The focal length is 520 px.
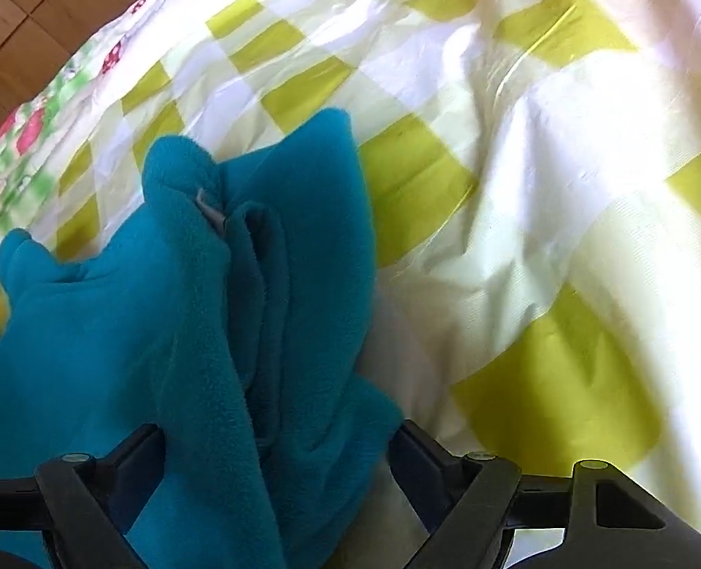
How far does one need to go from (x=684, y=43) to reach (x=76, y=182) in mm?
492

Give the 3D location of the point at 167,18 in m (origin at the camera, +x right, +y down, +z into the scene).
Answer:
(-0.186, -0.288, 0.477)

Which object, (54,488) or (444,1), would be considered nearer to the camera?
(54,488)

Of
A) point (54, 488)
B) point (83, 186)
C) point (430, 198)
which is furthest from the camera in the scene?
point (83, 186)

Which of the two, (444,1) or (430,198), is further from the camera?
(444,1)

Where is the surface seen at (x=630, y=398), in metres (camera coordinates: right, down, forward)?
(0.073, 0.028, 0.118)

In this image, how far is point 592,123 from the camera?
0.155 meters

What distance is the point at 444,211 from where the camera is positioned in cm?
18.6

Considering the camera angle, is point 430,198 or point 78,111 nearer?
point 430,198

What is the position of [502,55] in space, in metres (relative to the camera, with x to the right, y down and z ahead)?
(0.065, -0.094, 0.193)

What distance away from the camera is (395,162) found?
0.699 ft

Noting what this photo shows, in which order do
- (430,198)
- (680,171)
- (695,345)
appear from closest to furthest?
1. (695,345)
2. (680,171)
3. (430,198)

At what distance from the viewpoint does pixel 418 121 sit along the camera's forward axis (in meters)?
0.217

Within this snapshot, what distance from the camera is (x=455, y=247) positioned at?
0.174 m

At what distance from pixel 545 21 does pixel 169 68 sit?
36.6 centimetres

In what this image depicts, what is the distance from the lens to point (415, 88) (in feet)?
0.752

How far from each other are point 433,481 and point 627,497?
0.129ft

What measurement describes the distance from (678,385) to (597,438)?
0.083 feet

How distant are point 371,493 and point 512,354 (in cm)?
5.6

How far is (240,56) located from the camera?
369mm

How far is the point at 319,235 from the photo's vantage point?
0.515 feet

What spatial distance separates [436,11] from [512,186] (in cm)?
16.3

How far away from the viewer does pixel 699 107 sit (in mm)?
143
